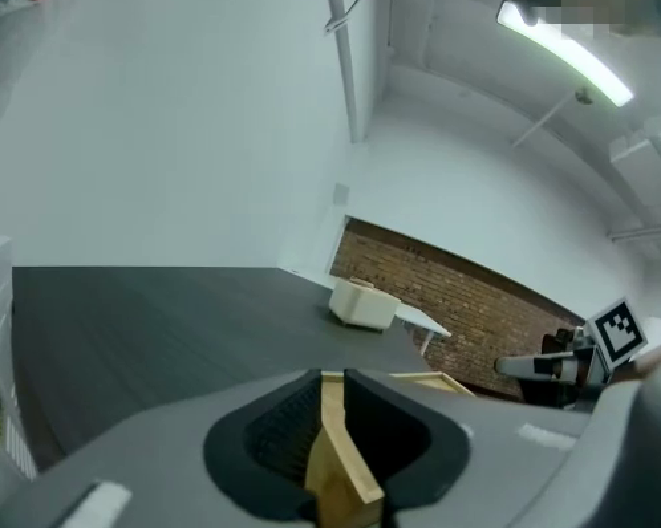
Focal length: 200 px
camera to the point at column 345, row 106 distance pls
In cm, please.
131.1 cm.
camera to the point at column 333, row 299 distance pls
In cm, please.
63.6 cm.
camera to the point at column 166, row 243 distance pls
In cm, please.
45.7 cm.
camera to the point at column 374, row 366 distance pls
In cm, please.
38.0 cm.
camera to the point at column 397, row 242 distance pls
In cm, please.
203.7 cm.
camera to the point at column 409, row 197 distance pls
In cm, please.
189.5 cm.
